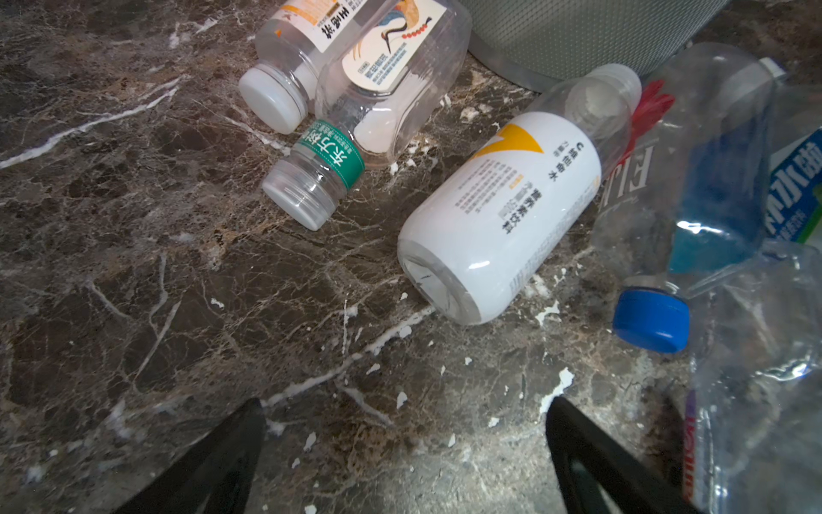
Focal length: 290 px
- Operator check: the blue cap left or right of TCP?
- right
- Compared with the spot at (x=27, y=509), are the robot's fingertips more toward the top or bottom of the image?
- top
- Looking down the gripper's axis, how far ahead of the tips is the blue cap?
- 0.05 m
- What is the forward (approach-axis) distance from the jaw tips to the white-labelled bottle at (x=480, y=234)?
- 0.05 m
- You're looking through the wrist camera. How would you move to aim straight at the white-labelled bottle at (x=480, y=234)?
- 0.04 m to the right / 0.04 m up
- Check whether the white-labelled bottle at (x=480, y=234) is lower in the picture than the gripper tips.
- no
